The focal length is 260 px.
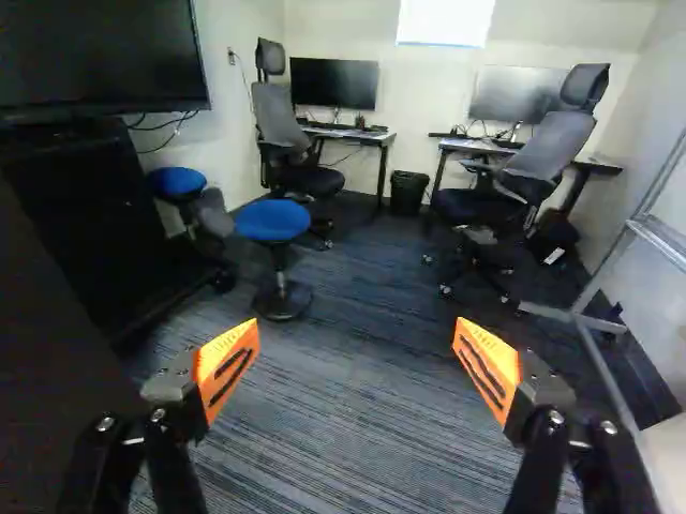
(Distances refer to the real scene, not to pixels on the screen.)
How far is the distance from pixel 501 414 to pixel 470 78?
2773mm

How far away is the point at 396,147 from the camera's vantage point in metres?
2.625

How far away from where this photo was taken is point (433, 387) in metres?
1.117

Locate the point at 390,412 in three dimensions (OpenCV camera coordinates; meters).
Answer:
(0.154, 0.577, 1.016)

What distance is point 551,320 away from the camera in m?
1.491

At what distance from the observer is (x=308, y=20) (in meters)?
2.290

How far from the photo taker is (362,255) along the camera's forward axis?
1988mm

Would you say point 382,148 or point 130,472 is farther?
point 382,148

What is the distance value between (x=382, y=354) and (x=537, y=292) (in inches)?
49.25

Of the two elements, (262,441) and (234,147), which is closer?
(262,441)

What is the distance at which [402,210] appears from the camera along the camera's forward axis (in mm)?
2681

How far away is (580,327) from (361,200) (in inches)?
88.24

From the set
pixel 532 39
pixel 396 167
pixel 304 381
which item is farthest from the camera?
pixel 396 167

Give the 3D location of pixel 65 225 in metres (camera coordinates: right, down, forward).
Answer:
(-0.994, -0.149, 0.865)

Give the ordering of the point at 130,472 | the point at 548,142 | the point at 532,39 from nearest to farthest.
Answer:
the point at 130,472 → the point at 548,142 → the point at 532,39

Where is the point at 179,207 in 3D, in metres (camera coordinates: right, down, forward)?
(-1.066, -0.377, 1.573)

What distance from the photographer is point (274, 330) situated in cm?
131.9

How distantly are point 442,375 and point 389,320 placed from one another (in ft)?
1.267

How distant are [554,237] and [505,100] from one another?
1165 mm

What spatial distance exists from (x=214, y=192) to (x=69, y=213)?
126.2 centimetres

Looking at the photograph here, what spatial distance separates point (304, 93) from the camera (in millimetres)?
2446

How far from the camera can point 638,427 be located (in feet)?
3.184
